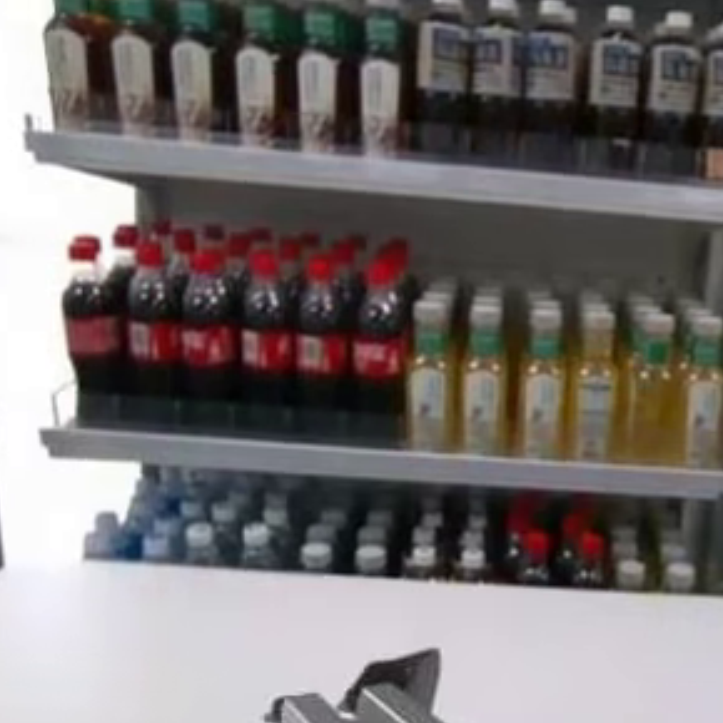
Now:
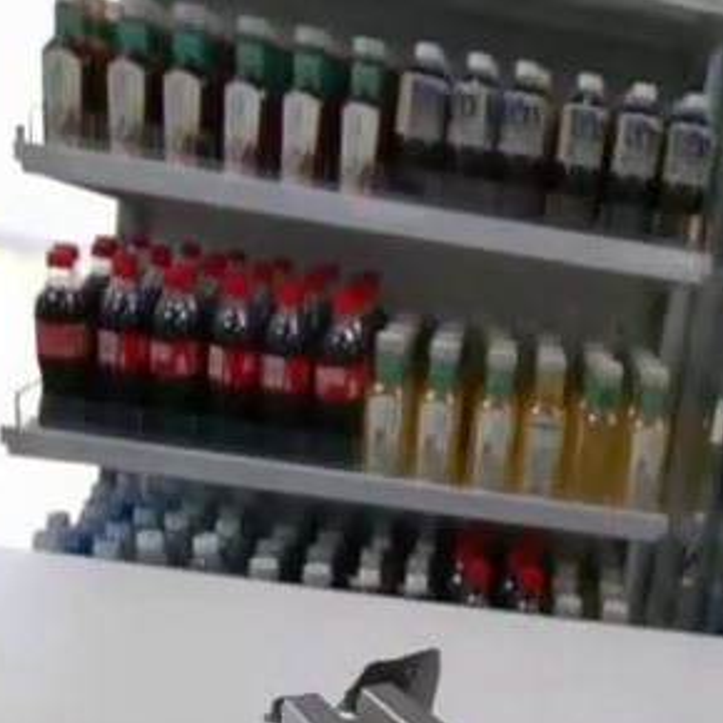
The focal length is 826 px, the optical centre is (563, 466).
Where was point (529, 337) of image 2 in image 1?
[572, 295]
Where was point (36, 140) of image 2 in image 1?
[46, 128]
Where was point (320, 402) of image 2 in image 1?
[360, 380]
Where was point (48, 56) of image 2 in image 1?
[50, 37]
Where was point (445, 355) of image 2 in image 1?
[485, 320]
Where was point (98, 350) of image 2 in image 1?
[130, 343]
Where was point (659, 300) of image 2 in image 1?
[702, 245]
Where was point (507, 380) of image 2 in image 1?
[552, 342]
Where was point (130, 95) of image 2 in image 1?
[138, 72]
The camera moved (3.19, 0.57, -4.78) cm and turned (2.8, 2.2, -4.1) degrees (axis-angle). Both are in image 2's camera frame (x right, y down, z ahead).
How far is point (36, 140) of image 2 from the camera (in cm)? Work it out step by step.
Match in image 1: (46, 128)
Lens distortion: too large to triangulate
Depth ≈ 102.5 cm
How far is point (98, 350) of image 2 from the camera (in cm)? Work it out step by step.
Match in image 1: (130, 343)
Lens distortion: small
With the camera's turn undone = (130, 343) rotated by (-2.8, -2.2, 4.1) degrees = (101, 350)
Shift in x = 101 - 98 = 3 px, too small to triangulate
Depth ≈ 107.0 cm
